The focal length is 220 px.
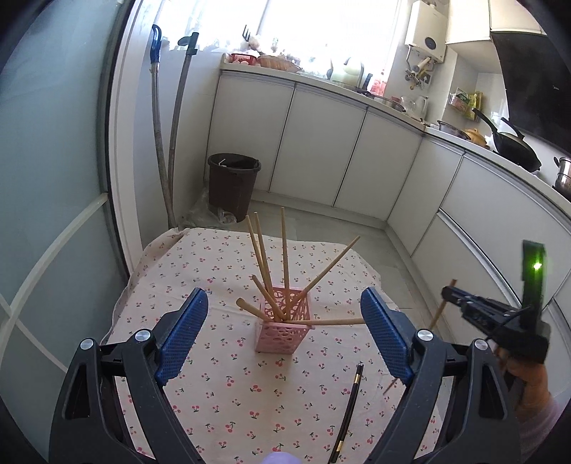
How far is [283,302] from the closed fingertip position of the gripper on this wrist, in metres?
0.242

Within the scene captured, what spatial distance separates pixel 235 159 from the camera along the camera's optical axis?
3.653 ft

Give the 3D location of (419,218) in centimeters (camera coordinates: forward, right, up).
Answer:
(105.6, 74.1, 8.0)

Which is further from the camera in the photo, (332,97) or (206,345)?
(332,97)

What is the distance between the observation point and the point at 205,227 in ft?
3.114

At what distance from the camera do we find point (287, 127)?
42.48 inches

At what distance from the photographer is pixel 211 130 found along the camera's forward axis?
107.3 centimetres

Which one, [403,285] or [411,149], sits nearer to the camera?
[403,285]

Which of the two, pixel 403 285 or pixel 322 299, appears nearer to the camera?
pixel 322 299

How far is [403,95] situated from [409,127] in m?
0.630

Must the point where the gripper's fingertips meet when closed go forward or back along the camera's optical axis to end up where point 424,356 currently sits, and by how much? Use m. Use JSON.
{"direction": "back", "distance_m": 0.072}

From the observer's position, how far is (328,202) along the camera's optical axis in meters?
1.336

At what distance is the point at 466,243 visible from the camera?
70.2 centimetres

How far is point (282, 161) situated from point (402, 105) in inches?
40.32

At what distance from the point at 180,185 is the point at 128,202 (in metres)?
0.593

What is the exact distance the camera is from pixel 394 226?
130.0cm

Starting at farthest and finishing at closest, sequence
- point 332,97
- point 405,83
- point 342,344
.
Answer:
point 405,83
point 332,97
point 342,344

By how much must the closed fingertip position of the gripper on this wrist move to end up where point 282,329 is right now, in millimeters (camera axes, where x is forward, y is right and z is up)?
(162, -5, -103)

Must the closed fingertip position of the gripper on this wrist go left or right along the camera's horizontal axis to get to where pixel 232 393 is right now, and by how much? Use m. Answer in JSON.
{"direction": "left", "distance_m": 0.080}

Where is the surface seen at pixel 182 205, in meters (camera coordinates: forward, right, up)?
(0.969, -0.493, 0.133)

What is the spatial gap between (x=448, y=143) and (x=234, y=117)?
3.763 feet

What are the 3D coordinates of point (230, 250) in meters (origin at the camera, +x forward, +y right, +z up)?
(0.529, -0.136, -0.042)

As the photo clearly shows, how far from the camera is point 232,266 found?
48.3cm

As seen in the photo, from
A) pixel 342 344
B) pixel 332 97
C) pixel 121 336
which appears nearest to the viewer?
pixel 121 336

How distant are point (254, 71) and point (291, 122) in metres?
0.345

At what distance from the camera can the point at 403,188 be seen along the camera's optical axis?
1.249 meters

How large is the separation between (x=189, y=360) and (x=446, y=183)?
1.201 meters
